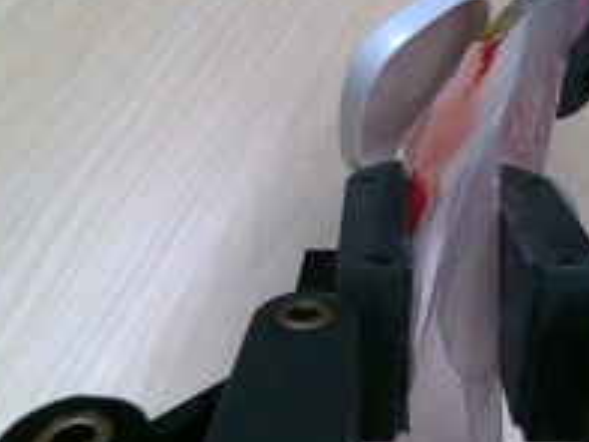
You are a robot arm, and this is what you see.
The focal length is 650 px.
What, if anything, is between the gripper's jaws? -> A thin, crinkled, pale item with red markings, which looks like a plastic wrapper or packet, is between the jaws.
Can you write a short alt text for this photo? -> A black robotic gripper with a crumpled, pale and red item between its jaws, above a light wood-grain surface.
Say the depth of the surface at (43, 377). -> 351 millimetres
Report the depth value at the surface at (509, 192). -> 97 millimetres
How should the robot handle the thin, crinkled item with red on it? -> Keep a gentle but steady grip and move it slowly, since it looks thin and flexible and could crumple, tear or slip.
